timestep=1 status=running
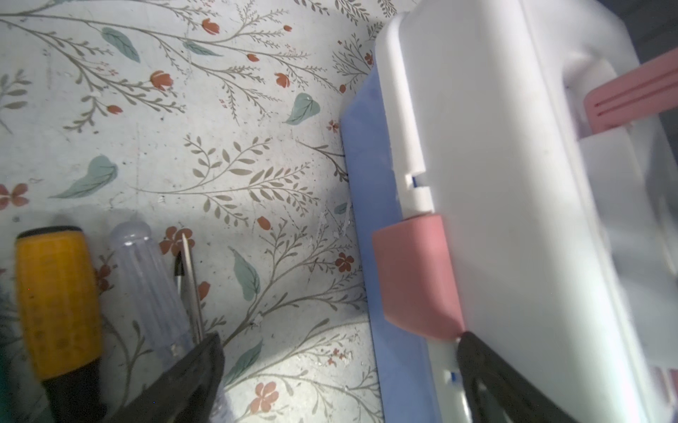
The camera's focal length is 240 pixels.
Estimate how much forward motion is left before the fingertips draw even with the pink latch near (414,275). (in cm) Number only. 2.4
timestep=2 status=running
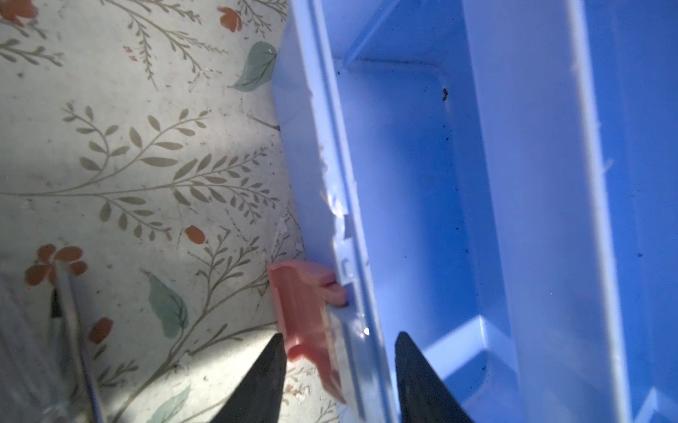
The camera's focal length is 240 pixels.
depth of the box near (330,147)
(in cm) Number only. 7.7
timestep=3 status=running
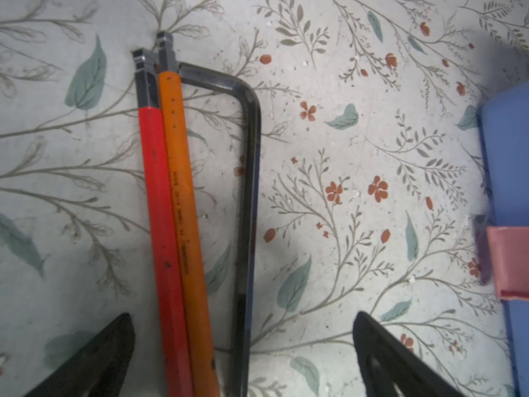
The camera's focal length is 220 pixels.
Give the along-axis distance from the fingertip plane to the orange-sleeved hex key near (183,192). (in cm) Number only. 3.2
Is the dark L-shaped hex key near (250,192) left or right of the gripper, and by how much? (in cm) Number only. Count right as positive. 0.5
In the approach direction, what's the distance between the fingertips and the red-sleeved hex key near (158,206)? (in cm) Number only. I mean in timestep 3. 2.7
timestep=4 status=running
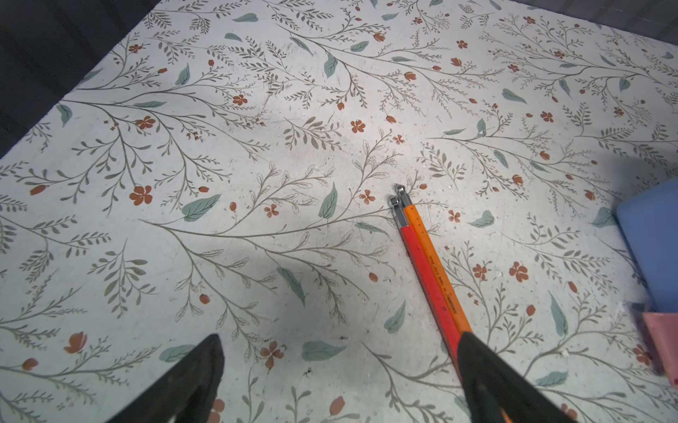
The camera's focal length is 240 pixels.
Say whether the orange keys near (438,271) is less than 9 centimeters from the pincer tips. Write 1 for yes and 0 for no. 0
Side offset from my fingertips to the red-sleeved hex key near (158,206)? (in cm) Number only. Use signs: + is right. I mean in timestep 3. -3.7
